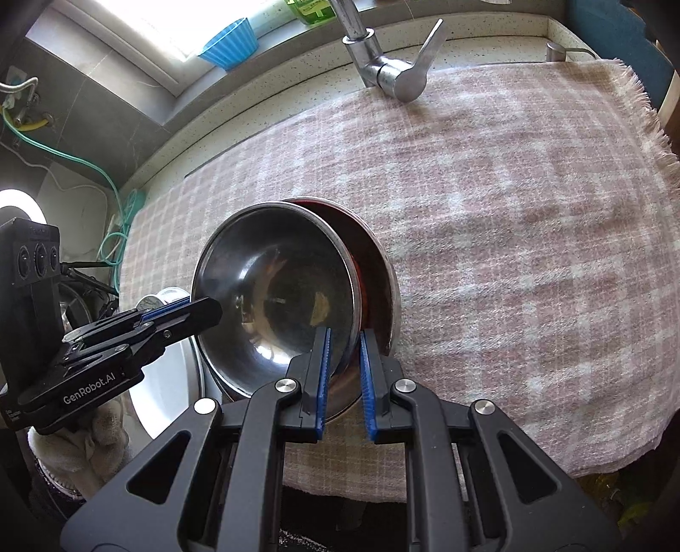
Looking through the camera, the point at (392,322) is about twelve centimetres away.
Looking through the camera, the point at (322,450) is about nineteen centimetres away.
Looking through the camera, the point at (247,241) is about sixteen centimetres away.
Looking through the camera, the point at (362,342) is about eleven centimetres away.
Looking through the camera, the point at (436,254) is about nineteen centimetres away.
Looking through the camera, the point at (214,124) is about forty-three centimetres away.
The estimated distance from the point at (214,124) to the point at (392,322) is fifty-three centimetres.
